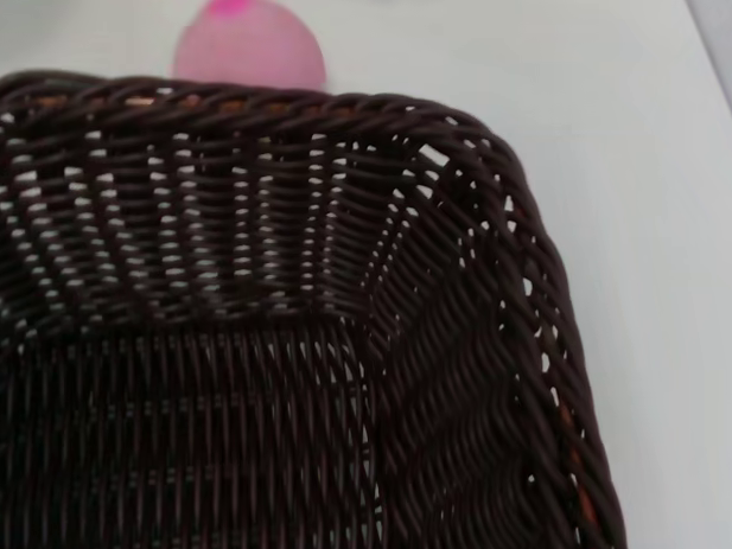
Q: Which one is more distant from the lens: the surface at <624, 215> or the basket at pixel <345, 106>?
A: The surface at <624, 215> is deeper.
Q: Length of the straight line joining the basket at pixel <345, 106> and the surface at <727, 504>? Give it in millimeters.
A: About 240 millimetres apart.
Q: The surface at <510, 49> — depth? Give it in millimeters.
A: Approximately 432 millimetres.
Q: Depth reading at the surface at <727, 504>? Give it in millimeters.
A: It's roughly 315 millimetres from the lens.
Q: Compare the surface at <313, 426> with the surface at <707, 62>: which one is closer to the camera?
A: Closer: the surface at <313, 426>
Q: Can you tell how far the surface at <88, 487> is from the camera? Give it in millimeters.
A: About 276 millimetres from the camera.
